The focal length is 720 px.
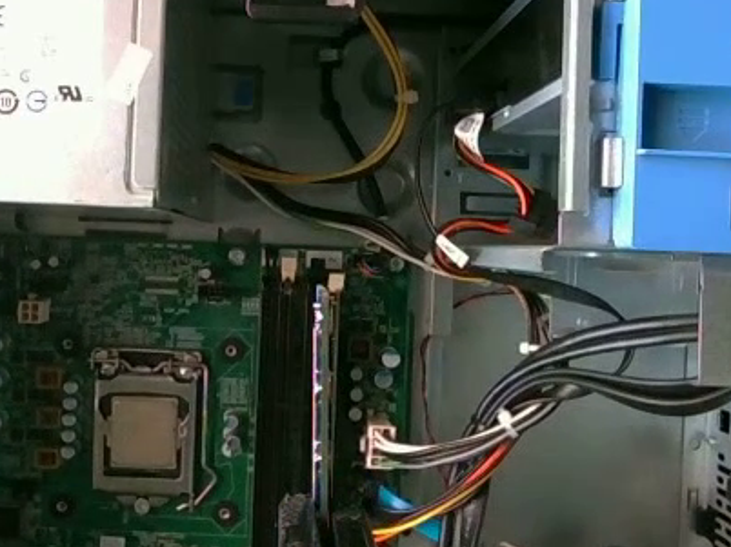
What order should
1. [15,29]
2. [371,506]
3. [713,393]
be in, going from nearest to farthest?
1. [15,29]
2. [713,393]
3. [371,506]

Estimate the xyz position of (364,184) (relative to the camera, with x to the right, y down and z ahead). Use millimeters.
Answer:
(-1, -42, 340)

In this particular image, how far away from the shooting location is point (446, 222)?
0.340m

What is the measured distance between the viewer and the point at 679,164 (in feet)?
0.609

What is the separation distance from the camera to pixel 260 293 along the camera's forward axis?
0.323m

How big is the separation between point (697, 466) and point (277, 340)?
0.702ft

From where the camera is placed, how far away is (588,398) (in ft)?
1.208

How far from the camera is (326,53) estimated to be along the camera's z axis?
1.082 feet

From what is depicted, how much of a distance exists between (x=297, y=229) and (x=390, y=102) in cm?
7.4

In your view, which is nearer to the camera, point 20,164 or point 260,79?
point 20,164

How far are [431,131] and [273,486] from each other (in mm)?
178

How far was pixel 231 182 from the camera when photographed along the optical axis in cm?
33.2

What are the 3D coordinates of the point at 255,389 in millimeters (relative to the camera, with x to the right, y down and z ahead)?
(-50, 53, 328)

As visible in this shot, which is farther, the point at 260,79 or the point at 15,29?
the point at 260,79

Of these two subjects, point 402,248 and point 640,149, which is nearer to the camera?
point 640,149

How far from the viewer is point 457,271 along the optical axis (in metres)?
0.315

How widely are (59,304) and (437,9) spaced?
0.212m

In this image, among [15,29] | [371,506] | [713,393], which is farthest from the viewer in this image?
[371,506]

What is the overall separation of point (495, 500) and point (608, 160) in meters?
0.225

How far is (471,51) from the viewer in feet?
1.025

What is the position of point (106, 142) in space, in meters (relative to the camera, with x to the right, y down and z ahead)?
(-0.067, -0.034, 0.180)

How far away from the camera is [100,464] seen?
31.5 cm

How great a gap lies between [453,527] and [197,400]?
12.1 centimetres
